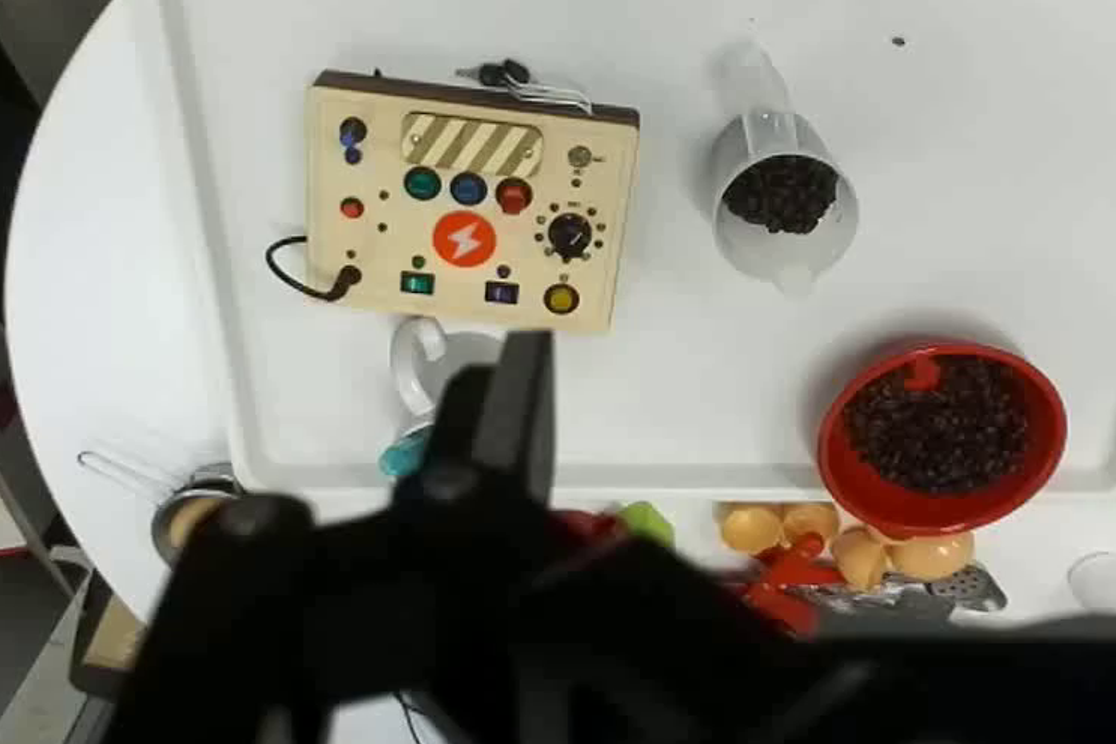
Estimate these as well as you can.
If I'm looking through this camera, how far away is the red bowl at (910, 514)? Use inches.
Maybe 31.3 inches.
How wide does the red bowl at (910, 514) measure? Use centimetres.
Around 16.9 centimetres across.
